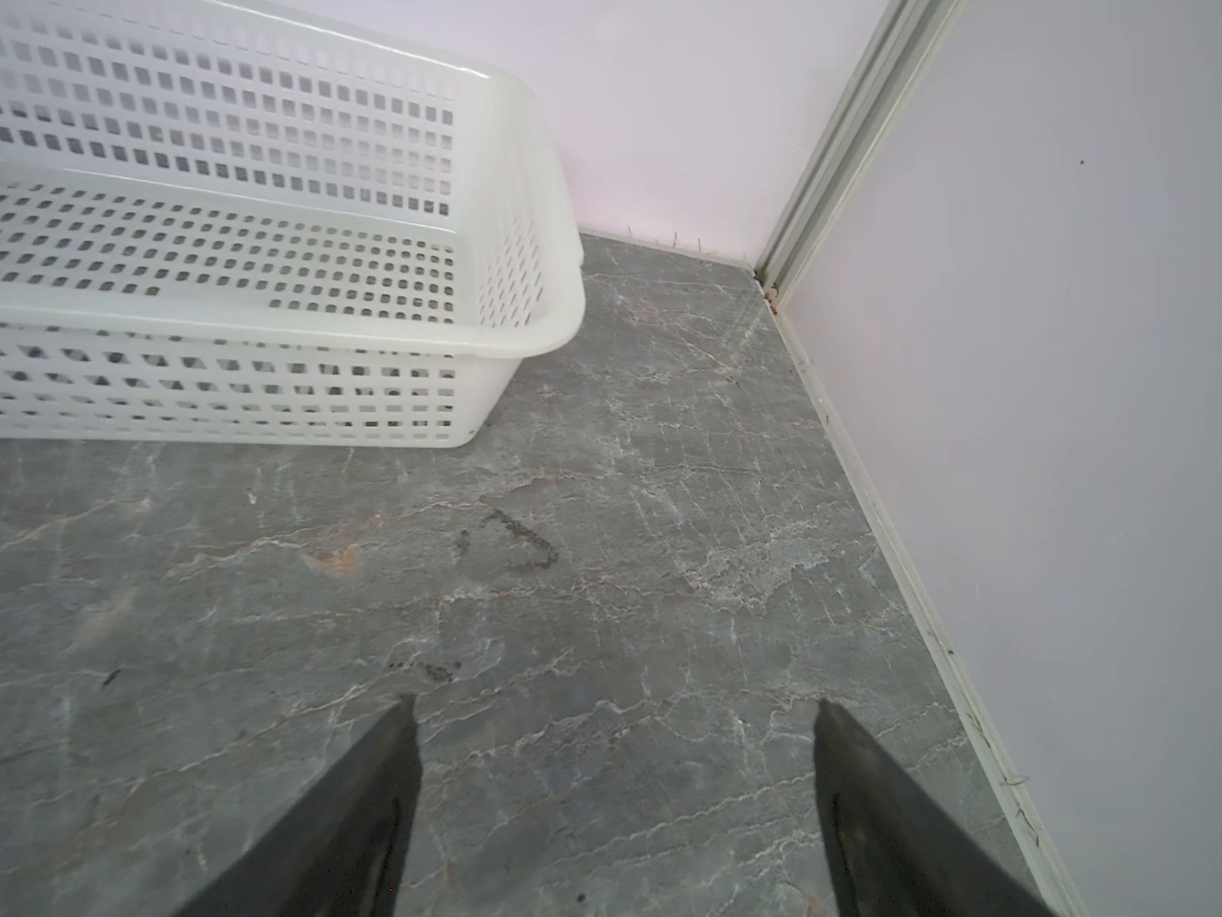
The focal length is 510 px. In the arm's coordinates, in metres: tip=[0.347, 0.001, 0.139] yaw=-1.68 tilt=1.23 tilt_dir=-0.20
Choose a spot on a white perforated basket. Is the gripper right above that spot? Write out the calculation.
White perforated basket: at (222, 221)
Spot straight below the gripper: (522, 840)
Offset right in the picture ≈ -0.227 m
Offset up in the picture ≈ 0.292 m
Picture right, in the arm's axes = (cos(yaw), sin(yaw)) = (cos(-1.68), sin(-1.68)) = (-0.109, -0.994)
Picture up, in the arm's axes = (-sin(yaw), cos(yaw)) = (0.994, -0.109)
Move = offset right × picture right + offset up × picture up = -0.227 × (-0.109, -0.994) + 0.292 × (0.994, -0.109) = (0.315, 0.194) m
Goal = tip + move = (0.347, 0.001) + (0.315, 0.194) = (0.662, 0.195) m
Distance to move = √(0.315² + 0.194²) = 0.370 m
Lined up (within 0.02 m)? 0.370 ≥ 0.02, so no
